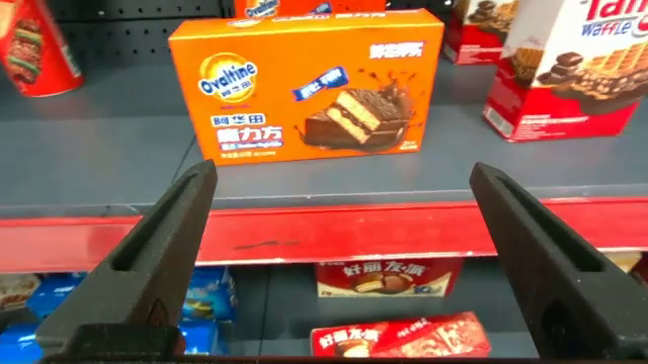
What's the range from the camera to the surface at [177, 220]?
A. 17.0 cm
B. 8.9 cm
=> B
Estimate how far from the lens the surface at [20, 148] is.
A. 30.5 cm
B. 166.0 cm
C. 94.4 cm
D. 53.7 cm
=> A
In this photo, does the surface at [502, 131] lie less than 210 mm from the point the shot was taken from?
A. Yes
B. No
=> B
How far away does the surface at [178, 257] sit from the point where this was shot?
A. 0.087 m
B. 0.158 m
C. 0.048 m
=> A
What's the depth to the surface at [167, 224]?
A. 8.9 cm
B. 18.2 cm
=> A
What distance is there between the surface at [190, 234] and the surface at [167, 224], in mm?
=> 9 mm.
